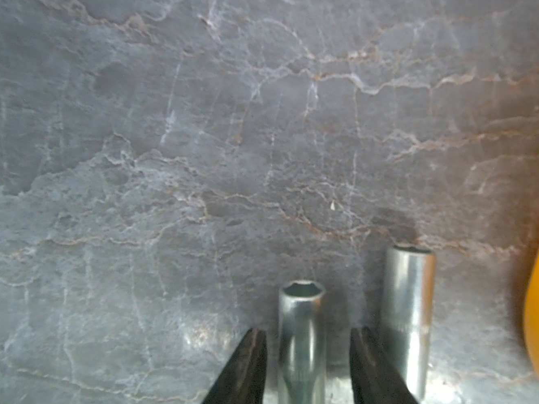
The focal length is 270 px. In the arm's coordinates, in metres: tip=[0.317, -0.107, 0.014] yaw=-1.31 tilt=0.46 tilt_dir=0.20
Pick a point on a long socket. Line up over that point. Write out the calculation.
Long socket: at (302, 321)
Spot straight below the gripper: (306, 339)
Offset right in the image ≈ -0.002 m
Offset up in the image ≈ 0.009 m
Image right, in the arm's axes = (cos(yaw), sin(yaw)) = (cos(-1.31), sin(-1.31)) = (0.258, -0.966)
Image up, in the arm's axes = (-sin(yaw), cos(yaw)) = (0.966, 0.258)
Move = offset right × image right + offset up × image up = -0.002 × (0.258, -0.966) + 0.009 × (0.966, 0.258) = (0.008, 0.004) m
New position = tip + move = (0.317, -0.107) + (0.008, 0.004) = (0.325, -0.103) m
Distance to move = √(0.008² + 0.004²) = 0.009 m
Lined up to begin with (within 0.02 m)? 0.009 < 0.02, so yes
